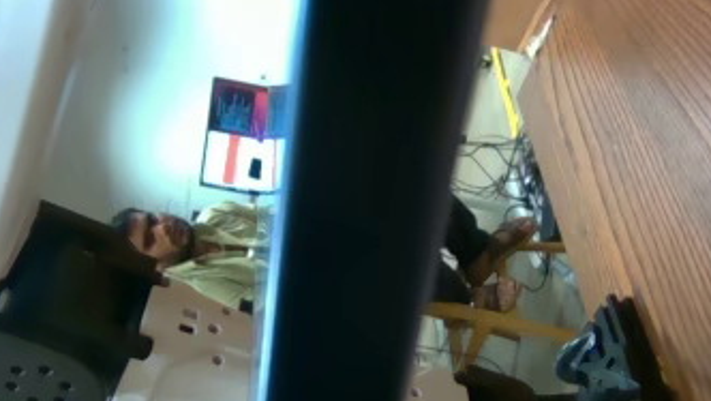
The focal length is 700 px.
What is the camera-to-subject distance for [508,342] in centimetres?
250.3

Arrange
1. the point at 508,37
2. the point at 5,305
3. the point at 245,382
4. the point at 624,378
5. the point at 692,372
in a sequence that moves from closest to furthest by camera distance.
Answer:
the point at 5,305 → the point at 245,382 → the point at 692,372 → the point at 624,378 → the point at 508,37

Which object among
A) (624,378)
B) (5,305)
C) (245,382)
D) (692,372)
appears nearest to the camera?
(5,305)

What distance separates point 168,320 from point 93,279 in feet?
0.140

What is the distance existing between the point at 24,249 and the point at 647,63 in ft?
1.664

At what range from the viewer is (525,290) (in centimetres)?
274.6

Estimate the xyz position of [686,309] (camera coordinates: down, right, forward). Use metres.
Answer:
(0.074, 0.222, 0.479)

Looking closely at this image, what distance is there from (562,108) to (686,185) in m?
0.246

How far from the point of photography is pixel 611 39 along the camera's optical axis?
0.670 metres

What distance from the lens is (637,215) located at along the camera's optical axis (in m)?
0.562

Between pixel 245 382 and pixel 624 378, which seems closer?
pixel 245 382

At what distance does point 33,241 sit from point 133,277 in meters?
0.054

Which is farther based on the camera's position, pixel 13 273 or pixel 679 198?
pixel 679 198

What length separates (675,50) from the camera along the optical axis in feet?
1.858

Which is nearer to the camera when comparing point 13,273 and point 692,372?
point 13,273

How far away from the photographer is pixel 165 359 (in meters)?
0.335

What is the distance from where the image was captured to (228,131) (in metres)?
3.265

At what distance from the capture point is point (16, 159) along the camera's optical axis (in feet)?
0.854

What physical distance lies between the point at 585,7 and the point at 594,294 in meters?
0.312

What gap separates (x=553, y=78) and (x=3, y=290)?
2.057ft

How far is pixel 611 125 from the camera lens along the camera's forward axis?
2.088 ft

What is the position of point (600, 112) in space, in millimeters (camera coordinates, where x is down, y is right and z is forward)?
(-79, 222, 660)

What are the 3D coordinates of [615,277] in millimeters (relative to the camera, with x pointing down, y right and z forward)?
(63, 208, 571)
